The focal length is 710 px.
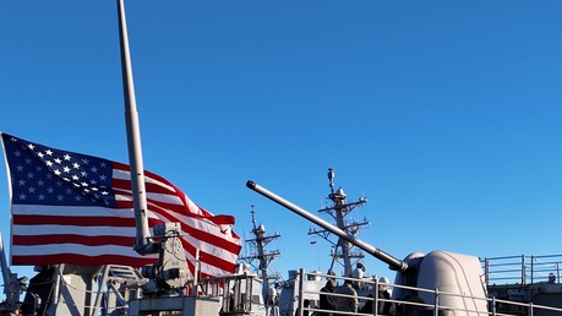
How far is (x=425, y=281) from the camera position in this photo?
34.2ft

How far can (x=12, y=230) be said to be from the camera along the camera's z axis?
402 inches

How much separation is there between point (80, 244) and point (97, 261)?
33 cm

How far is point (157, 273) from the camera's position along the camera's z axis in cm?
766

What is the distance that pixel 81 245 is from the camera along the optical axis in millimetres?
10343

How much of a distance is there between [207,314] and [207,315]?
1 cm

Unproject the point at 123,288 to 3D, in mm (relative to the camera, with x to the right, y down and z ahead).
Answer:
(-2435, 2067, 11542)

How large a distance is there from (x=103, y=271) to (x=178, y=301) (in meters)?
4.37

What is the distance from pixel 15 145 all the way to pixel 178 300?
4.64 meters

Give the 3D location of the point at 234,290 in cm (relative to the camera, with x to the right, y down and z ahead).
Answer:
(-49, 143, 769)

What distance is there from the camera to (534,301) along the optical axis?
14720mm

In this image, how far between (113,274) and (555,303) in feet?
29.6

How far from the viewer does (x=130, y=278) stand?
1180cm

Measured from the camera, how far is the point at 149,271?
8865mm

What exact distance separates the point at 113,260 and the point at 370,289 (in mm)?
4025

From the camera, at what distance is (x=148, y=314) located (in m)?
7.57

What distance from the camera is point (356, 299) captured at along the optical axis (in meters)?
9.95

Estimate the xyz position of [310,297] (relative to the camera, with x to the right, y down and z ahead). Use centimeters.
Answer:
(38, 179, 911)
